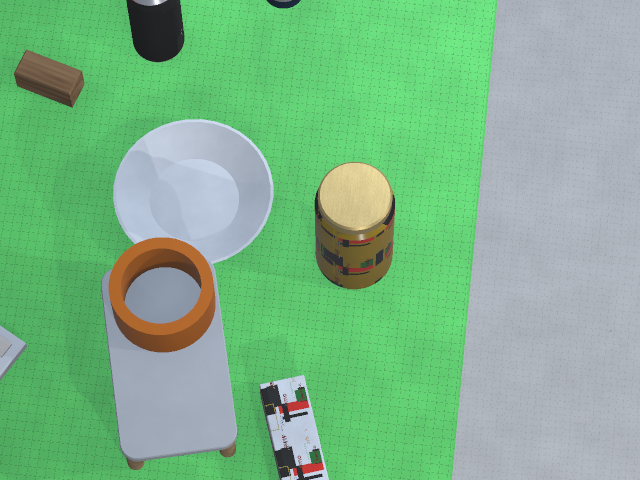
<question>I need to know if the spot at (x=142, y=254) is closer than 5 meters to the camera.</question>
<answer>Yes</answer>
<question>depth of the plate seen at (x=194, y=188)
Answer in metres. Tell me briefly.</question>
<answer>The camera is 2.64 meters from the plate seen at (x=194, y=188).</answer>
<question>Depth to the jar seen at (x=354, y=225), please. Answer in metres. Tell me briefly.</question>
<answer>2.46 meters, roughly.</answer>
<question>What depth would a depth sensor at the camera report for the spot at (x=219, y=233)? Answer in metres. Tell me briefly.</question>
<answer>Approximately 2.62 meters.</answer>
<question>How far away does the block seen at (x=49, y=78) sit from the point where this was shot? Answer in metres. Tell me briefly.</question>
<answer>2.65 meters from the camera.</answer>
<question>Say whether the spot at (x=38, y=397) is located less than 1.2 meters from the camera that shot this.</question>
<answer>No</answer>
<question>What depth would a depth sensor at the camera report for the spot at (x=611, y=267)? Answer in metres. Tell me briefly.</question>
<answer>The depth is 3.49 meters.</answer>
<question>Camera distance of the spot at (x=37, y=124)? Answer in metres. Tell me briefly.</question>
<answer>The depth is 2.67 meters.</answer>
